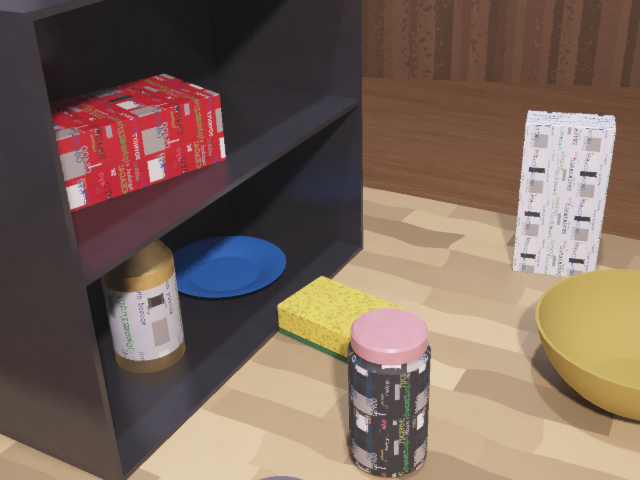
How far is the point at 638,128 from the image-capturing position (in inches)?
121.73

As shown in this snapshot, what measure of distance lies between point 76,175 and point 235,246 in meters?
0.337

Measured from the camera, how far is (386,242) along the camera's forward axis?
39.64 inches

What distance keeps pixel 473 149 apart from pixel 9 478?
8.171 feet

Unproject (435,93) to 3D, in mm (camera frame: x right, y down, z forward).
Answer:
(506, -642, 3545)

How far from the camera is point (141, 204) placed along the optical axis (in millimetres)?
677

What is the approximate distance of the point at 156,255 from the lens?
0.742 metres

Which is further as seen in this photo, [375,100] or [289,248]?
[375,100]

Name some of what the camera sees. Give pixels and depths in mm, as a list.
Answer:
- plate (227, 266): 948 mm
- bottle (145, 310): 747 mm

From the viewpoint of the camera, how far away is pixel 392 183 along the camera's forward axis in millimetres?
2719

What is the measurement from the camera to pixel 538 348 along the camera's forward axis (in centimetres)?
80.2

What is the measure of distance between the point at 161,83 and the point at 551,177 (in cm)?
42.1

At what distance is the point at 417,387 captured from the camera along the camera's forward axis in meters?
0.613

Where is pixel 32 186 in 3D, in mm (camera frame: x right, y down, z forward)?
(-193, -36, 544)

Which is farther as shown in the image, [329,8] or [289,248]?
[289,248]

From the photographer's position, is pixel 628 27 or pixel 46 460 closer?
pixel 46 460

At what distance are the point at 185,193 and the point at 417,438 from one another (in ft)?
0.920

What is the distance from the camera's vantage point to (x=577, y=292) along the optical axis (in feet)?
2.595
